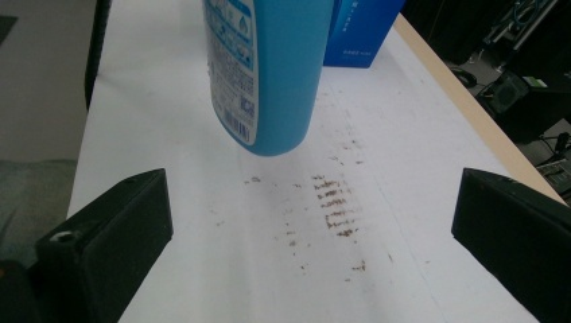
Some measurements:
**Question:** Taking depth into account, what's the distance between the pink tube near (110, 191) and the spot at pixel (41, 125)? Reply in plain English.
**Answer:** No pink tube in view, so I can't say.

**Question:** Tell me the distance from the viewpoint to the bottle near (270, 66). Reply in plain English.
**Answer:** Looks like 13.8 centimeters.

